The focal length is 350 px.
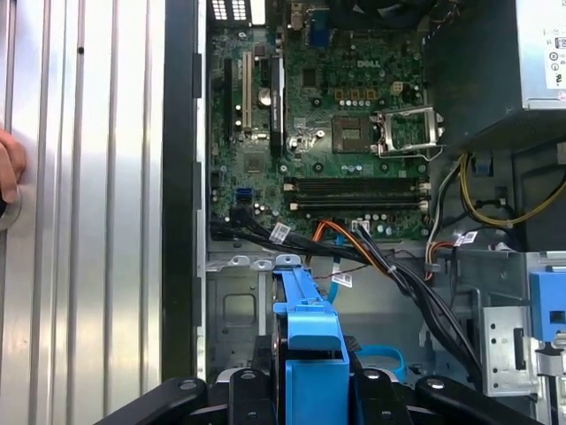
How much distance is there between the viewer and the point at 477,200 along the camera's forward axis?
405mm

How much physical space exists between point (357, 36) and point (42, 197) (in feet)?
1.33

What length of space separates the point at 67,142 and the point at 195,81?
0.25 meters

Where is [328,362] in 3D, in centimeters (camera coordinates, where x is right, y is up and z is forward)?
(1.6, -4.9, 11.8)

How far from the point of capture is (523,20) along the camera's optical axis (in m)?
0.26

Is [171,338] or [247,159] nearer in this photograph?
[171,338]

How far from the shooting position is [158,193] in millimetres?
400

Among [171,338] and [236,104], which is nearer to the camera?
[171,338]

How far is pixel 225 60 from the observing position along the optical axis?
0.39m

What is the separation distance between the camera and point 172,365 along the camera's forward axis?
8.64 inches

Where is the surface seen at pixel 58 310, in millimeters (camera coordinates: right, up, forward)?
(-248, -103, 386)

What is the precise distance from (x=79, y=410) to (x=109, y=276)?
148 millimetres

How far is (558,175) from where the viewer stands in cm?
34.1

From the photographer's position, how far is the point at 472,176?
407mm

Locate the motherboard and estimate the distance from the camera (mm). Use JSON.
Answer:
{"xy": [336, 132], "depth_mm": 394}

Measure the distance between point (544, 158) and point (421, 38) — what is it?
0.19m

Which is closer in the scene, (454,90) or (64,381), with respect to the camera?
(454,90)

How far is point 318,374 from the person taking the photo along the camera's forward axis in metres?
0.12
